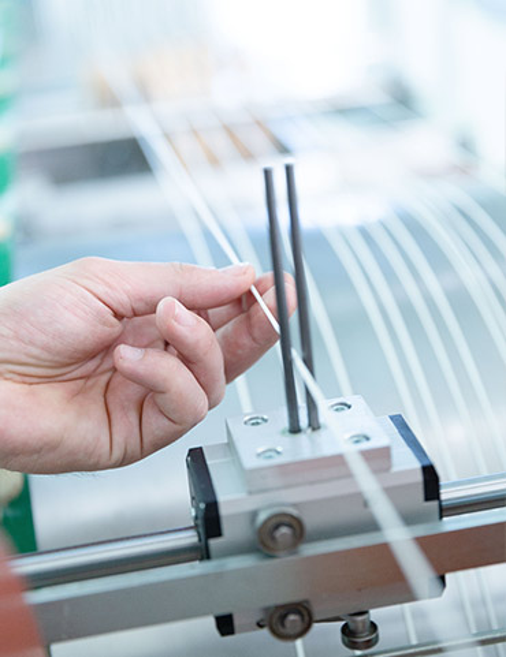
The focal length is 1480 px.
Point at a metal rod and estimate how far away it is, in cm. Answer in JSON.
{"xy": [301, 290], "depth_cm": 65.8}
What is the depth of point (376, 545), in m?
0.643
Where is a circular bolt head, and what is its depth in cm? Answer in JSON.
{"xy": [290, 622], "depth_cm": 65.7}
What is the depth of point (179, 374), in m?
0.803
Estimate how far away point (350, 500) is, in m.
0.645
